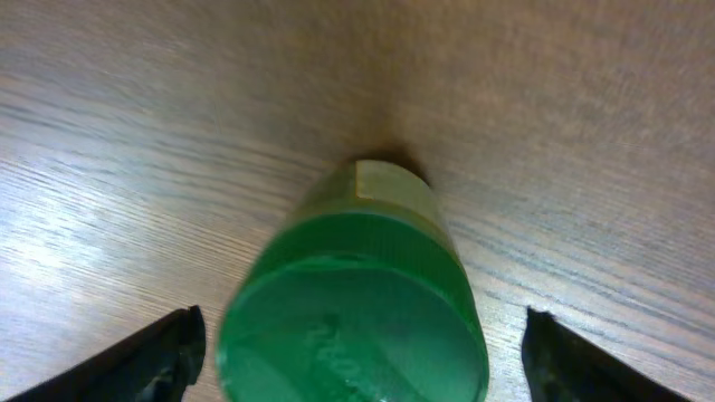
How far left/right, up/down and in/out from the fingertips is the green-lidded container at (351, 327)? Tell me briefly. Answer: Looks like 0.0cm left, 1.4cm up and 1.2cm back.
